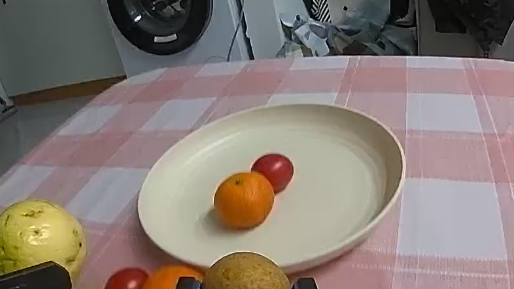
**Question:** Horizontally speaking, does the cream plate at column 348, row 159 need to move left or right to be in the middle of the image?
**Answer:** left

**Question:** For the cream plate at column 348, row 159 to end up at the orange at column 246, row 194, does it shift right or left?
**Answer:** left

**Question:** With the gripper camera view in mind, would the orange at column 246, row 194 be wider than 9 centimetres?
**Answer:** no

